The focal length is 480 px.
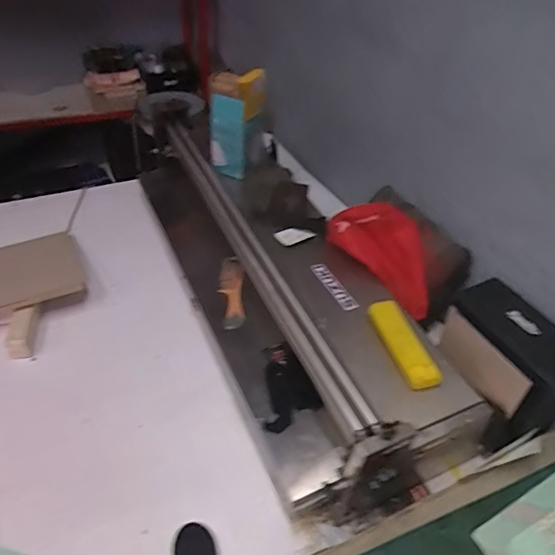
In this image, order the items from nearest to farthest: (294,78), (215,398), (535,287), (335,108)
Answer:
(535,287) < (215,398) < (294,78) < (335,108)

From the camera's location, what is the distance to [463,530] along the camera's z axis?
0.75 m

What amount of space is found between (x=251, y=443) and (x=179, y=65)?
5.448 ft

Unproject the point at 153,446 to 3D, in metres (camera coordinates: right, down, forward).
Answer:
(-0.241, 0.326, 0.922)

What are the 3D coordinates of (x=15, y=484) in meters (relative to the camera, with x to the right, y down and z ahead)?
(-0.462, 0.366, 0.842)

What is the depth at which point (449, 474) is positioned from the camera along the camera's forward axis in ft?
2.94

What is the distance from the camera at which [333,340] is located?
34.16 inches

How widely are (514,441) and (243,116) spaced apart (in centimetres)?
87.3

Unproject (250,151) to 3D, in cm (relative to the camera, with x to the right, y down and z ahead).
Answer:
(-6.9, -32.1, 121.5)

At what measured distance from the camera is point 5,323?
106.8 centimetres

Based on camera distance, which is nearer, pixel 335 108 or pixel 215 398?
pixel 215 398

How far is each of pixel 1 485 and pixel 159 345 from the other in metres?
0.38

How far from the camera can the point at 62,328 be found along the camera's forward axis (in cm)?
109.5

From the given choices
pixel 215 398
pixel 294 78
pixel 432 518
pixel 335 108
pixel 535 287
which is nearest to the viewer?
pixel 432 518

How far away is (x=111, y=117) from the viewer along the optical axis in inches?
80.54

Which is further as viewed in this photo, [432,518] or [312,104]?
[312,104]

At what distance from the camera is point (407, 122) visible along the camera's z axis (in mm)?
1537

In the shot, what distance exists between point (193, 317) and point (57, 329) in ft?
1.03

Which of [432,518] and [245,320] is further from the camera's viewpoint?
[245,320]

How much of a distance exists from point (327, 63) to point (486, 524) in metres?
1.15

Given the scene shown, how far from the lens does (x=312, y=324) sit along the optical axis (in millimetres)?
870

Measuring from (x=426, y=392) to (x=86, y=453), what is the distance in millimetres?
632

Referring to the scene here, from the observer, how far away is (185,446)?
93.0cm
